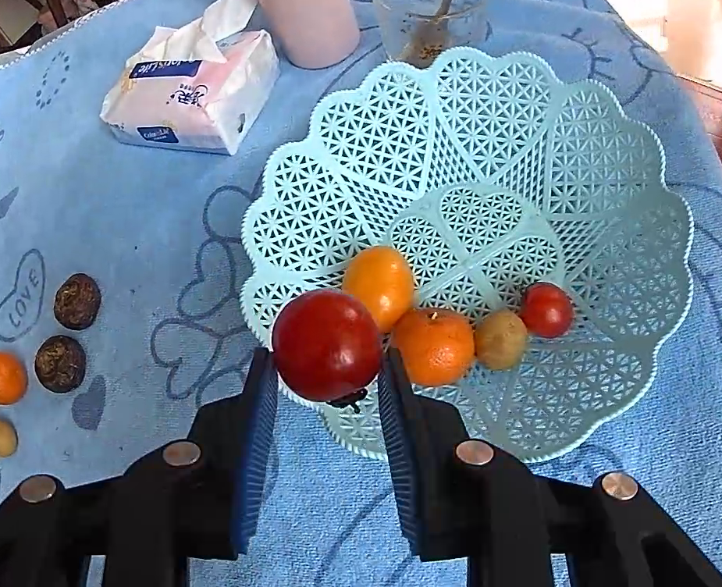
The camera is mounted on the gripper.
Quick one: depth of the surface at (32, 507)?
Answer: Close to 6 cm.
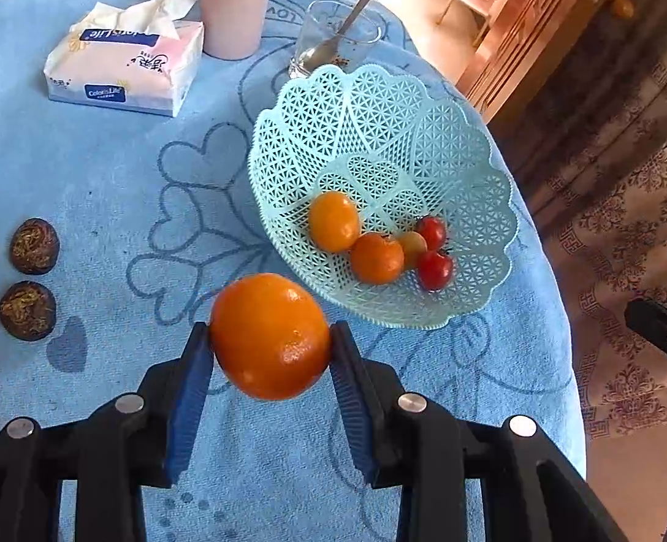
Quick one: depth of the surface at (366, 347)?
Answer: Close to 26 cm.
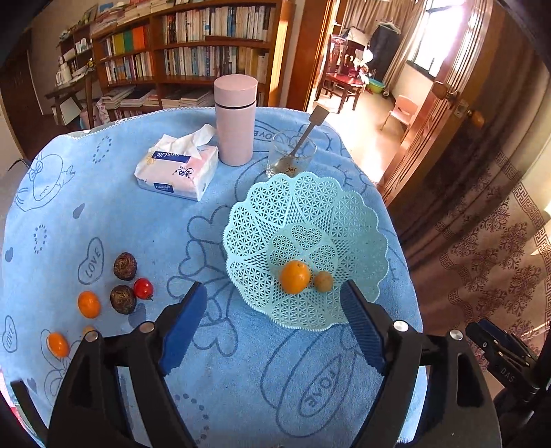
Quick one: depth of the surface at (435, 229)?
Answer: Close to 71 cm.
